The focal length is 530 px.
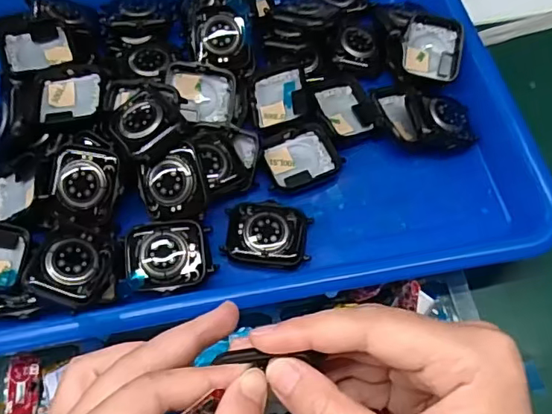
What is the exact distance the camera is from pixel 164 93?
292mm

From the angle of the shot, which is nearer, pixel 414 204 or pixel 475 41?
pixel 414 204

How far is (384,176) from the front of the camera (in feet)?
1.04

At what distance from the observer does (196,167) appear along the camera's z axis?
0.911 feet

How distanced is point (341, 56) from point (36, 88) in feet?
0.60

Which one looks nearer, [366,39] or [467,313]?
[467,313]

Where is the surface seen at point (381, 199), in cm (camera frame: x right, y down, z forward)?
(6.1, -0.4, 31.0)

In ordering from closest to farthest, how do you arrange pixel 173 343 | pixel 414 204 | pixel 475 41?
1. pixel 173 343
2. pixel 414 204
3. pixel 475 41

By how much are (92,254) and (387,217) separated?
0.16m

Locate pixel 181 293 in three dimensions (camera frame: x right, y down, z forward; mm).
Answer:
(-47, 43, 267)

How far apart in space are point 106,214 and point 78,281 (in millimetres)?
40

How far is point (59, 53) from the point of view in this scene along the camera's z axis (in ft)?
1.04

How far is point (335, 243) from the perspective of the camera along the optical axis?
0.30 meters

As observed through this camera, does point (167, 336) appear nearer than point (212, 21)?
Yes

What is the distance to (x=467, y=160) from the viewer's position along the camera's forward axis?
12.88 inches

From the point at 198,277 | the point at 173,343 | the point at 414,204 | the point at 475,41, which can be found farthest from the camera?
the point at 475,41

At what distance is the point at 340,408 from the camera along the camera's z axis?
181 millimetres

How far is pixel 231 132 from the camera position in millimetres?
304

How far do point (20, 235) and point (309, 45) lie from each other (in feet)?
0.67

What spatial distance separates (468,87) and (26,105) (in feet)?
0.86

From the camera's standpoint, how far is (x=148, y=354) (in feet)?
0.67

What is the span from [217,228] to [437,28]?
19.2 cm

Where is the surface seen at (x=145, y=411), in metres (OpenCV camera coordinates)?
(-0.043, 0.068, 0.175)
